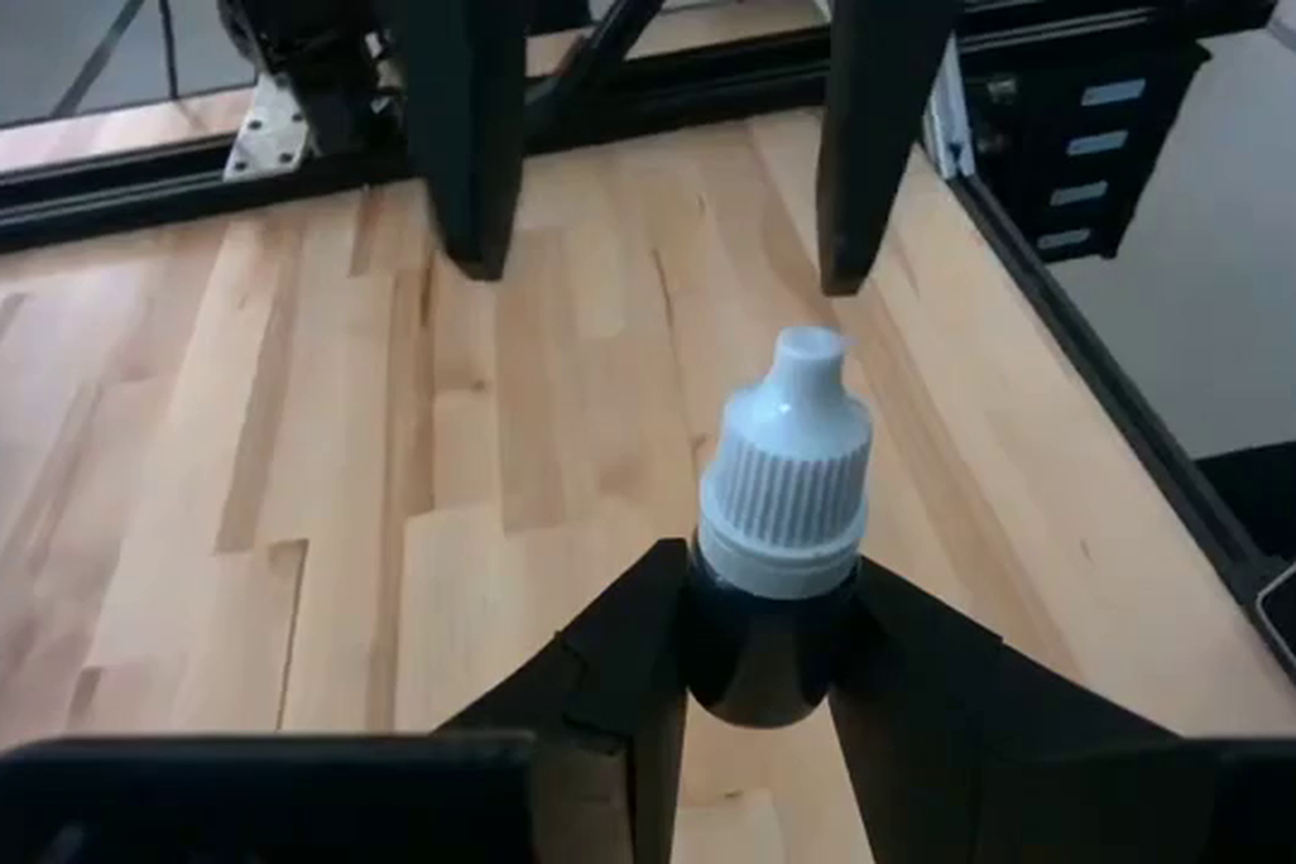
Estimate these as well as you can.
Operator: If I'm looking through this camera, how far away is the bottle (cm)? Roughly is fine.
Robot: Approximately 7 centimetres
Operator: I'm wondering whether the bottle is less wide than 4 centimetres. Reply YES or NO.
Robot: YES
